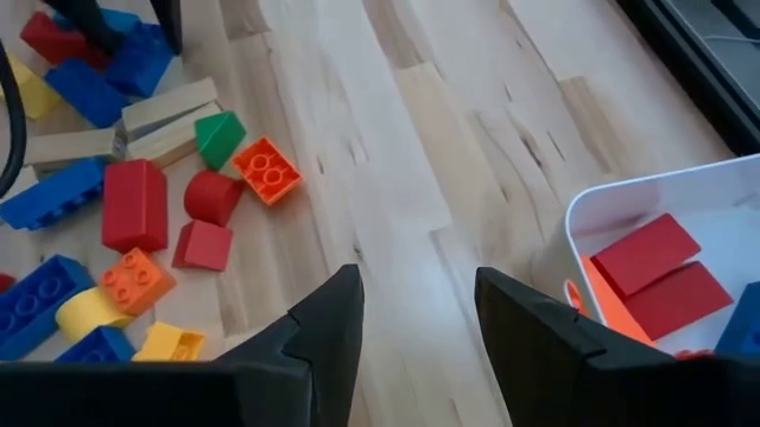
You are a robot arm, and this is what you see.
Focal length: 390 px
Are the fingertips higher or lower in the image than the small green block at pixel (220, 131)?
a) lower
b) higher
a) lower
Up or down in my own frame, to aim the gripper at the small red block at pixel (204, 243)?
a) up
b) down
b) down
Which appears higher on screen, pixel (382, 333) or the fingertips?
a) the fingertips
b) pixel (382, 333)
a) the fingertips
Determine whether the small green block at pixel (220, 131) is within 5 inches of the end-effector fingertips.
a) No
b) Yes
a) No
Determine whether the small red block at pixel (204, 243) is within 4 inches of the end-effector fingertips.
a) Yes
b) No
b) No
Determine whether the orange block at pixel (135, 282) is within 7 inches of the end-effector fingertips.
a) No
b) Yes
a) No
